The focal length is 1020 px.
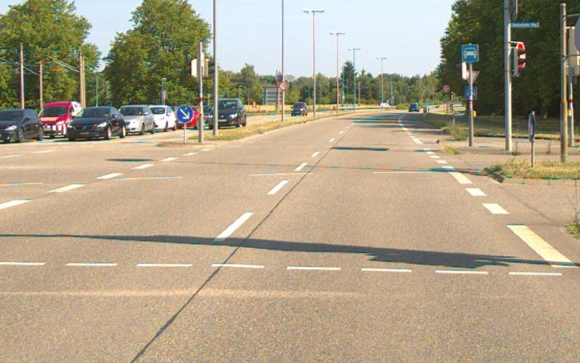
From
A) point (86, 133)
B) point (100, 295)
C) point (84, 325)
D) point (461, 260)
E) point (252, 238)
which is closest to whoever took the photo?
point (84, 325)

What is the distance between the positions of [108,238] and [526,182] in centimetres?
1051

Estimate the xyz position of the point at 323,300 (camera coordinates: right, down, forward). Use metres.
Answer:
(0.27, 0.89, 8.10)

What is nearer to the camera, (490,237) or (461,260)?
(461,260)

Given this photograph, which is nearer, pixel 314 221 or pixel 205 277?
pixel 205 277

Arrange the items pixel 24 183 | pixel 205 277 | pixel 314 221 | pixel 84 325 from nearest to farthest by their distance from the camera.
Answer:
1. pixel 84 325
2. pixel 205 277
3. pixel 314 221
4. pixel 24 183

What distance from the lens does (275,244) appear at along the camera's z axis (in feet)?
36.6

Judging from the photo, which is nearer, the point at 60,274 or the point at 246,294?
the point at 246,294

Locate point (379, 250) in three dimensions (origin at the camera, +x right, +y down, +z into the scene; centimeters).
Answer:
(95, 69, 1082)

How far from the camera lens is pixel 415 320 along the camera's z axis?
750cm

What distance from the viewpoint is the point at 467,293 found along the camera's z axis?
842 cm

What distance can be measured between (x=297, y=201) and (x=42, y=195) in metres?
4.30

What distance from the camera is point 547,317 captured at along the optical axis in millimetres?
7427

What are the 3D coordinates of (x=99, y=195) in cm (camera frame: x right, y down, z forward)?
(-314, 20, 1727)

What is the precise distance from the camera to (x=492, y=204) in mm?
15851

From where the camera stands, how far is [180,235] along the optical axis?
11.9m

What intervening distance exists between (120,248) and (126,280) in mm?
2051

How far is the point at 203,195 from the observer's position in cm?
1738

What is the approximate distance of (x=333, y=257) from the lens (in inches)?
408

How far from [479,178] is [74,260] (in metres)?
12.5

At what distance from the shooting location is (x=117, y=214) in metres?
14.4

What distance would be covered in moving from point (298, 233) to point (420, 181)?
332 inches

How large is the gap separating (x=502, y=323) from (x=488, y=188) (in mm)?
11820
